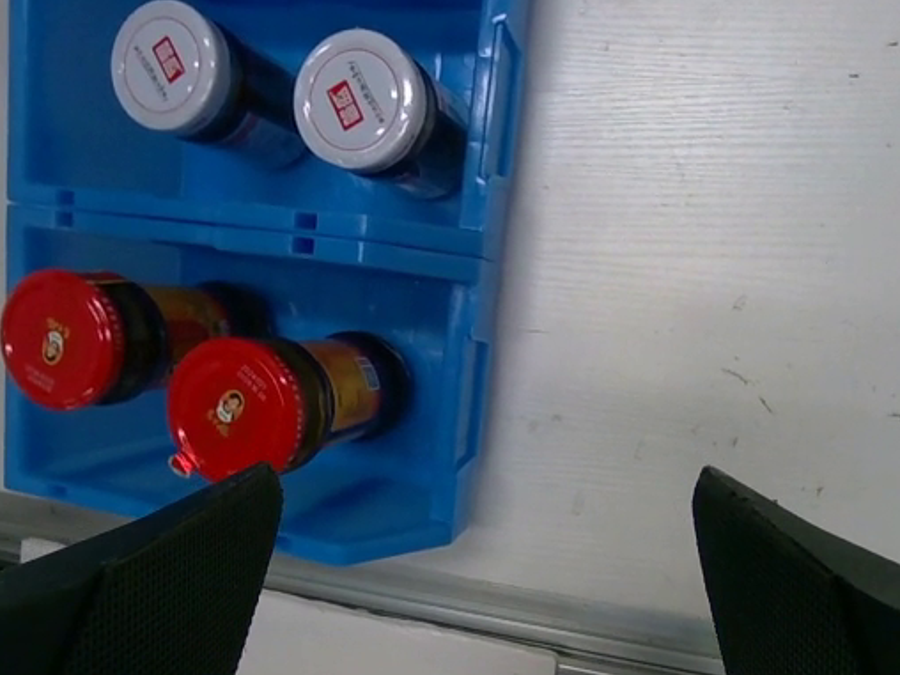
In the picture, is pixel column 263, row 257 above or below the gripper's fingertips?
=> Above.
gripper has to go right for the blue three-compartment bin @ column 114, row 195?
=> Nope.
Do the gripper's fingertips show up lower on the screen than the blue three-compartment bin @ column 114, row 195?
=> Yep.
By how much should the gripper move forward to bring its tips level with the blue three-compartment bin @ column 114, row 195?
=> 0.203 metres.
